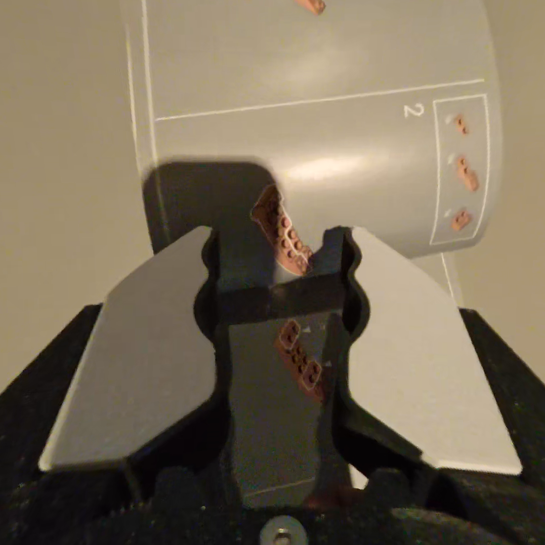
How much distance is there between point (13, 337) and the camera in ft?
0.594

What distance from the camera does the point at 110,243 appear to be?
0.187m

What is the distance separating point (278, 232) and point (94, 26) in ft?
0.474

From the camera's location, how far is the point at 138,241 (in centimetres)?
18.8

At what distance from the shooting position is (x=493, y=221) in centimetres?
19.5

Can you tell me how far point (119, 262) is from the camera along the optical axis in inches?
7.34

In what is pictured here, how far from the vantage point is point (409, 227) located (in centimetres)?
16.2

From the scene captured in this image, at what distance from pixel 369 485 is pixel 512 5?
253 mm

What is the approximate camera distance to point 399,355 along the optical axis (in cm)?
8.1

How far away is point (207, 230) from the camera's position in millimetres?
120

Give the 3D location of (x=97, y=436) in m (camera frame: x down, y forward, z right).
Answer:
(0.026, 0.067, -0.028)

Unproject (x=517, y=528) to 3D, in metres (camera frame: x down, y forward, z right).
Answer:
(0.034, 0.055, 0.033)

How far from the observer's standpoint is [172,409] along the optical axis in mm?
71

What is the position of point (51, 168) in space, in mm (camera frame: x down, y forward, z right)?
(-48, 190, -102)
